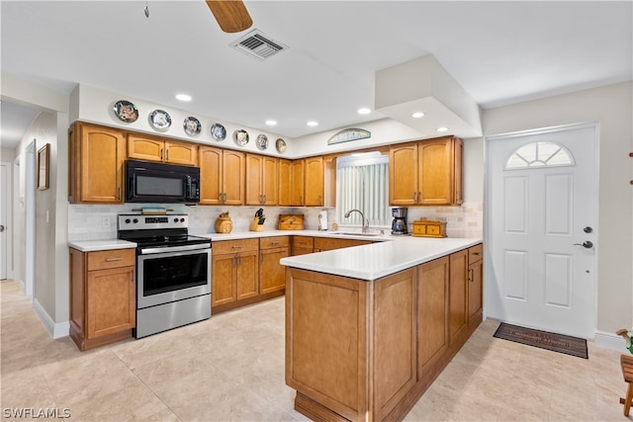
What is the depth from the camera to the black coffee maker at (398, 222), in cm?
417.2
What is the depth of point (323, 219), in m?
5.066
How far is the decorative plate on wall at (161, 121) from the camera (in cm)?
352.5
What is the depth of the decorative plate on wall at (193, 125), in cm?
381.6
